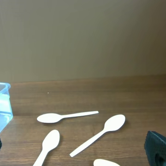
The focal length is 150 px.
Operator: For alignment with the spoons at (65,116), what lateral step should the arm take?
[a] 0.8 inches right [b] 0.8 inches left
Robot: b
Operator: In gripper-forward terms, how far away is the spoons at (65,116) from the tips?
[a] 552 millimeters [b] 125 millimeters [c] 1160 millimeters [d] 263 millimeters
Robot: d
